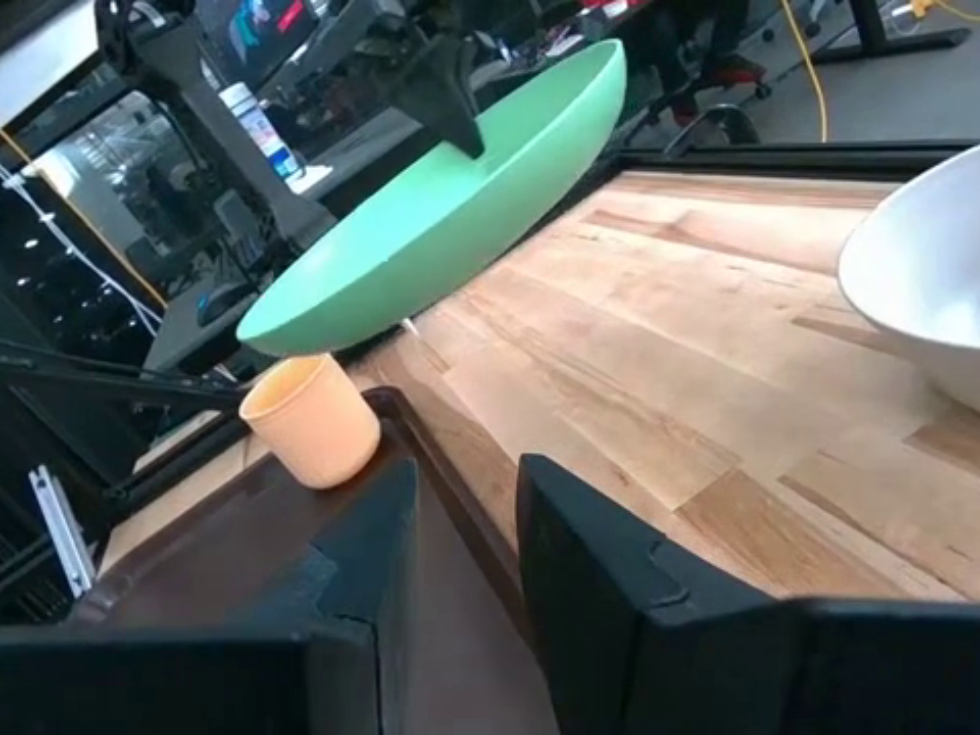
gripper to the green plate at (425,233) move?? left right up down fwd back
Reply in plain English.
The move that takes the tool tip to the green plate, in its own frame, is 0.0 centimetres to the left, 1.3 centimetres up and 16.7 centimetres forward.
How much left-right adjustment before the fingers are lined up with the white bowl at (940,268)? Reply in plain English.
With respect to the gripper tips, the lateral displacement of the white bowl is 25.1 centimetres to the right.
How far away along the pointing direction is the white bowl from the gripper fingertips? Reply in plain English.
Projected onto the approach axis, the distance from the fingertips to the white bowl comes to 21.8 centimetres.
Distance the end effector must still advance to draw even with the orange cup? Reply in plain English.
The fingertips would draw even with the orange cup after a forward move of 36.2 centimetres.
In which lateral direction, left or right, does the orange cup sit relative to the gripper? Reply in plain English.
The side of the gripper that the orange cup is on is the left.
